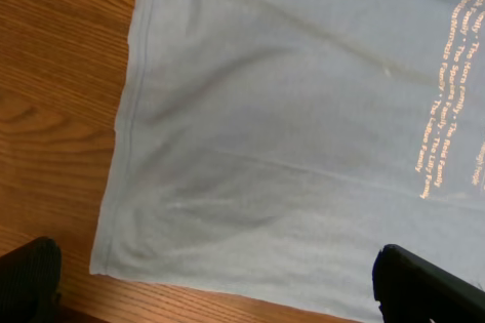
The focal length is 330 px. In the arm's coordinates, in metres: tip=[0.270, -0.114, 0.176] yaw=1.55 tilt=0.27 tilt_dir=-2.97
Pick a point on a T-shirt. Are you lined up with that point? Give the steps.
T-shirt: pixel (331, 121)
Going straight down, the gripper lands at: (230, 137)
Offset right in the picture ≈ 0.081 m
Offset up in the picture ≈ 0.016 m
Picture right, in the arm's axes = (cos(yaw), sin(yaw)) = (cos(1.55), sin(1.55)) = (0.021, 1.000)
Picture up, in the arm's axes = (-sin(yaw), cos(yaw)) = (-1.000, 0.021)
Move = offset right × picture right + offset up × picture up = 0.081 × (0.021, 1.000) + 0.016 × (-1.000, 0.021) = (-0.014, 0.081) m
Target = tip + move = (0.270, -0.114) + (-0.014, 0.081) = (0.256, -0.033) m
Length of the move = √((-0.014)² + 0.081²) = 0.082 m
Lined up (within 0.02 m)? 0.082 ≥ 0.02, so no
